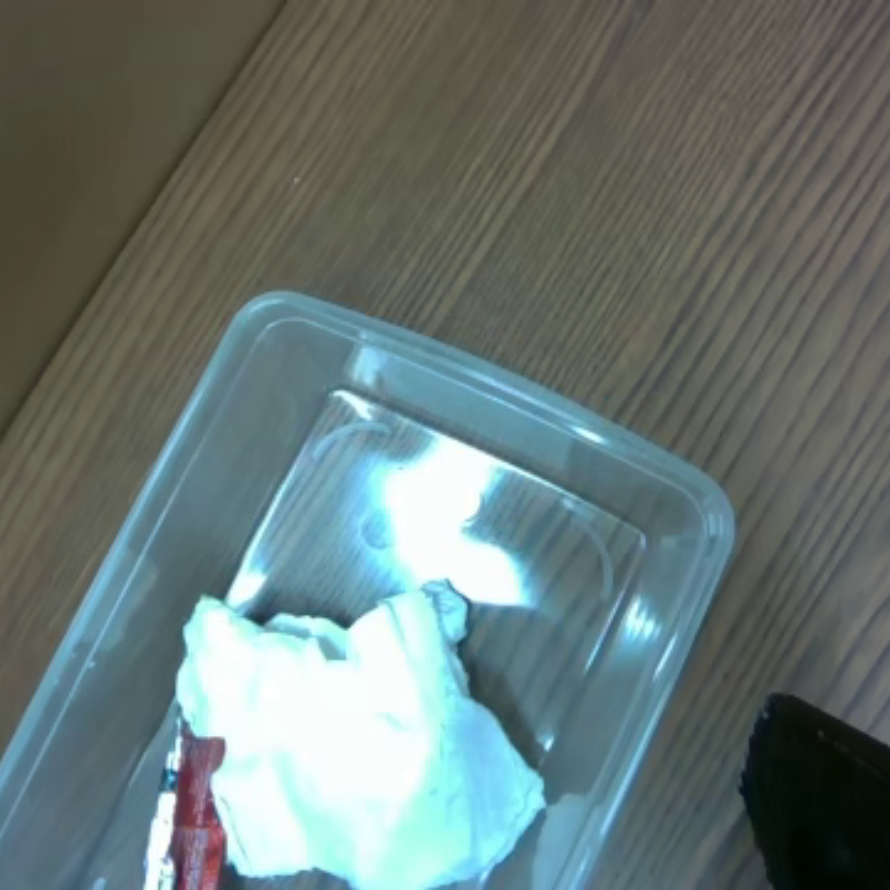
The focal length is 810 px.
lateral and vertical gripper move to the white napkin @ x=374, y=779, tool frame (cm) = right: 0.5 / down: 18.0
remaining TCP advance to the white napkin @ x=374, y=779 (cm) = 15.9
